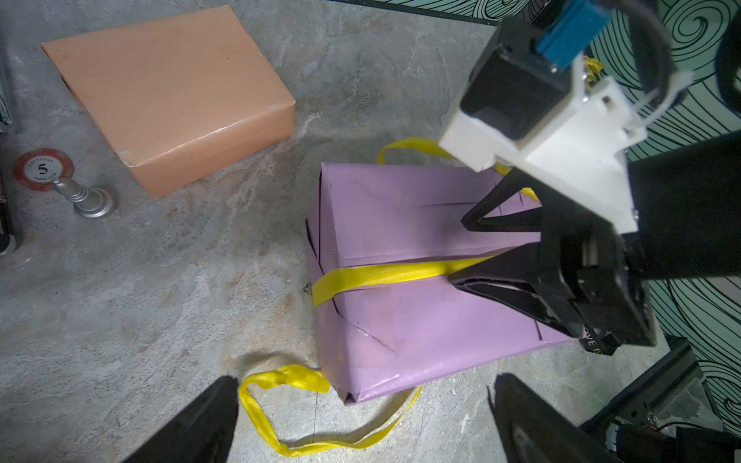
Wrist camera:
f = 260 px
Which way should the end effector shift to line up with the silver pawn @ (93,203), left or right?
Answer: left
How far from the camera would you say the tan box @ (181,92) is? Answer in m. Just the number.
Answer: 0.246
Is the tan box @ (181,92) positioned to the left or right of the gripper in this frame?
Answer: left
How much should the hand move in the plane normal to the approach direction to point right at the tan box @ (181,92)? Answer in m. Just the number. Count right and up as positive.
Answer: (-0.174, 0.092)
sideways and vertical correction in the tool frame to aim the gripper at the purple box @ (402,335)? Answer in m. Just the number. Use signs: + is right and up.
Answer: (0.027, -0.054)
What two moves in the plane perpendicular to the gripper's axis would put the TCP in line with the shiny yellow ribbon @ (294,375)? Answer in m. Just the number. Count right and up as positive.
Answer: (-0.070, -0.142)
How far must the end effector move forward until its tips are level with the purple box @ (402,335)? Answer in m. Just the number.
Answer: 0.073
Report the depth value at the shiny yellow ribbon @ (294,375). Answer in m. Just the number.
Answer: 0.256
